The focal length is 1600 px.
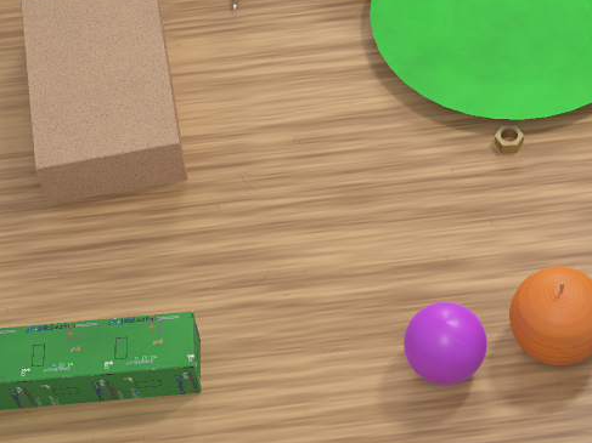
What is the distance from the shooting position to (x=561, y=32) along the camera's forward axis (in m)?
1.28

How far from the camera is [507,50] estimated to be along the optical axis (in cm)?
127.0

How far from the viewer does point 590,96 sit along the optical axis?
1.22m

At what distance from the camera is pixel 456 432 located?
1.08m

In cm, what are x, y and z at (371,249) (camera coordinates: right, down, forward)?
(5.5, 2.1, 117.6)

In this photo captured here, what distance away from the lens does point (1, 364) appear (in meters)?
1.10

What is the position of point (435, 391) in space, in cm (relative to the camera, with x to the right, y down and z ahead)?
(9.6, 11.7, 110.4)

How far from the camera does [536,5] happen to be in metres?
1.29

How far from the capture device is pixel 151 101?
1.22 m

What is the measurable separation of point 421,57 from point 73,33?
0.27 m

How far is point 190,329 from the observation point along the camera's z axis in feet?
3.62
